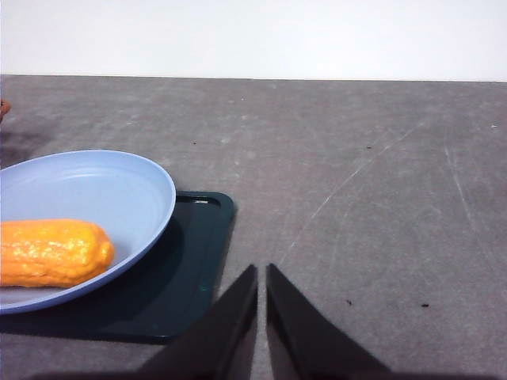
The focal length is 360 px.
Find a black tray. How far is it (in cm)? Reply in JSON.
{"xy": [186, 270], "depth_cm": 28.1}
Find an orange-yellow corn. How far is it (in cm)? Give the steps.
Position in the image: (52, 252)
Opposite edges: (57, 219), (57, 286)
Size in the image = 286 - 219 = 67 px
Real size: about 4.7 cm
Distance = focal length * real size / size in the image = 360 * 4.7 / 67 = 25.3 cm
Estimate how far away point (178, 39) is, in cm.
69.3
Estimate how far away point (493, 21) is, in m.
0.627
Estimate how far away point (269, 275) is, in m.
0.109
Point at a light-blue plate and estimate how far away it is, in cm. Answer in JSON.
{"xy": [120, 186], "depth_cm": 36.8}
